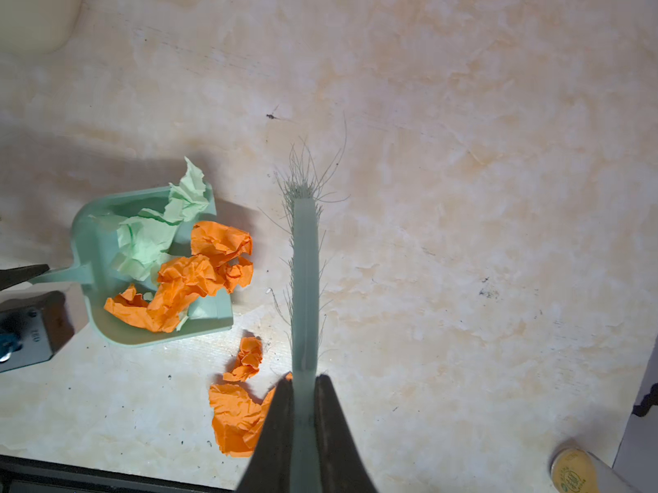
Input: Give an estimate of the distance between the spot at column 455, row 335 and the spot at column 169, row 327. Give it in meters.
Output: 0.329 m or so.
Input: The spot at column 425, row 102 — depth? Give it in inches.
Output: It's roughly 12.6 in from the lens.
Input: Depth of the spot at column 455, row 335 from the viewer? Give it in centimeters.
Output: About 36.5 cm.
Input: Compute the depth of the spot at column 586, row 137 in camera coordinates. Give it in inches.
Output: It's 14.3 in away.
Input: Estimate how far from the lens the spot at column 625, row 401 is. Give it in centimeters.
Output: Roughly 42.7 cm.
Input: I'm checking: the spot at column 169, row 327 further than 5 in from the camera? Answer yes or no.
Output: yes
